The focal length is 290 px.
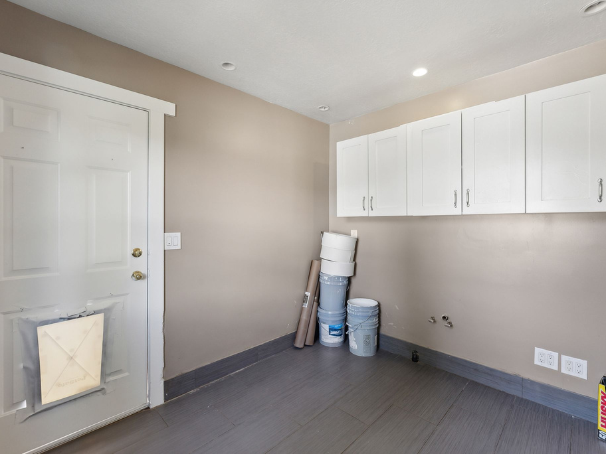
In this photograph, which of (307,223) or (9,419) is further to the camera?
(307,223)

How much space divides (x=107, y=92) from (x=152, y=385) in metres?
2.01

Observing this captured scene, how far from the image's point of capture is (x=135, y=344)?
6.55 feet

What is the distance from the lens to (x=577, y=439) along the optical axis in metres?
1.79

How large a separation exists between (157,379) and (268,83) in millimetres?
2468

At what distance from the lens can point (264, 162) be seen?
281 cm

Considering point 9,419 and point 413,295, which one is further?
point 413,295

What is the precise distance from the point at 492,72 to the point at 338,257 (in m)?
2.02

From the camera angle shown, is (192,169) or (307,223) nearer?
(192,169)

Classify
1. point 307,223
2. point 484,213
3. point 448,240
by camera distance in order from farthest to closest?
1. point 307,223
2. point 448,240
3. point 484,213

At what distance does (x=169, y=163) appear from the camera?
7.08 feet

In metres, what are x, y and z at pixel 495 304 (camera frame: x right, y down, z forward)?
(1.52, 0.62, 2.35)

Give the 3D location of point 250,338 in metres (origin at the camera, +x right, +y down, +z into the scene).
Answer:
(-0.49, 1.04, 2.72)

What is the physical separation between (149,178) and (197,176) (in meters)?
0.37

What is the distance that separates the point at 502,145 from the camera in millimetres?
2095

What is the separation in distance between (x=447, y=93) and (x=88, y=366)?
3367mm

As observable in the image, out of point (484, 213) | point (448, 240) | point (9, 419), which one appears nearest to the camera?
point (9, 419)

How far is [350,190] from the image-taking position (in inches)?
119

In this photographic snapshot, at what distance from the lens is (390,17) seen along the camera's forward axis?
1.68 metres

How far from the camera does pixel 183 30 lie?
1792 millimetres

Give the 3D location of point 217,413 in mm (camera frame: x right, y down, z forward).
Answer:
(-591, 1285, 2004)

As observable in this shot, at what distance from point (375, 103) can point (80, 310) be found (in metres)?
2.93

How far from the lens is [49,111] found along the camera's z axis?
1648 millimetres
